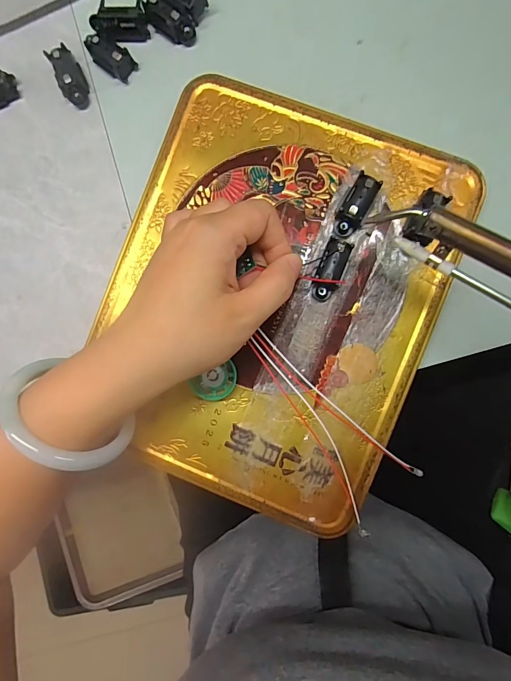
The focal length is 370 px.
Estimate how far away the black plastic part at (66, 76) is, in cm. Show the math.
Edges: (55, 48), (85, 109)
Actual size ~ 4.4 cm
Size in the image = sqrt((85 - 55)**2 + (109 - 48)**2) = 68 px
Distance from the camera = focal length * actual size / size in the image = 370 * 4.4 / 68 = 23.9 cm
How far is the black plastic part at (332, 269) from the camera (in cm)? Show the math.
Edges: (342, 240), (318, 302)
Actual size ~ 3.8 cm
Size in the image = sqrt((342 - 318)**2 + (302 - 240)**2) = 66 px
Distance from the camera = focal length * actual size / size in the image = 370 * 3.8 / 66 = 21.3 cm
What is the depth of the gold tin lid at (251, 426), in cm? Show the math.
Edges: (344, 118), (201, 488)
Actual size ~ 24.2 cm
Size in the image = sqrt((344 - 201)**2 + (488 - 118)**2) = 397 px
Distance from the camera = focal length * actual size / size in the image = 370 * 24.2 / 397 = 22.6 cm
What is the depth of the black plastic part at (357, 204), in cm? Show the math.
Edges: (372, 177), (338, 236)
Actual size ~ 4.0 cm
Size in the image = sqrt((372 - 338)**2 + (236 - 177)**2) = 68 px
Distance from the camera = focal length * actual size / size in the image = 370 * 4.0 / 68 = 21.8 cm
